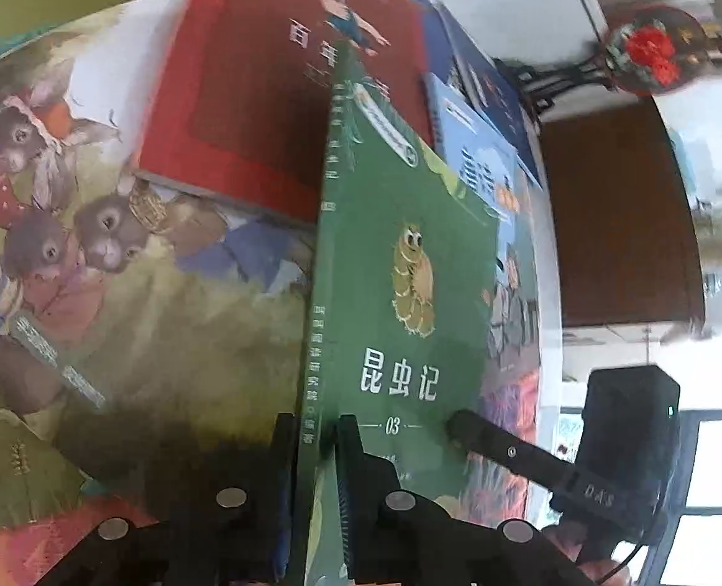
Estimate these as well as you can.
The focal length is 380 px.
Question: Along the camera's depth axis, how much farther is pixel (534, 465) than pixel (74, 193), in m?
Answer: 0.097 m

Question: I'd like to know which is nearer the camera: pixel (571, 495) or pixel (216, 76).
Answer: pixel (216, 76)

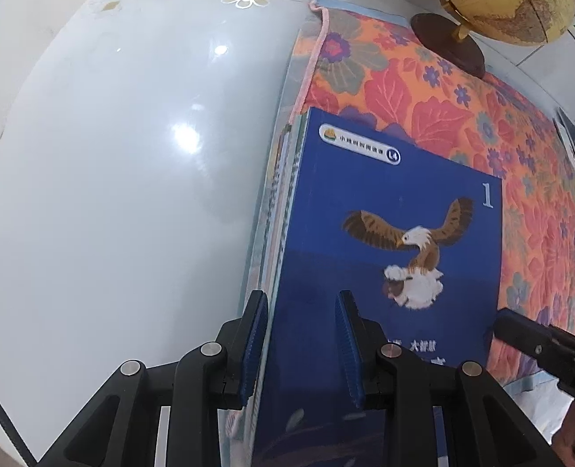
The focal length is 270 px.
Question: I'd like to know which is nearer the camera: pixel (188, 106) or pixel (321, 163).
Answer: pixel (321, 163)

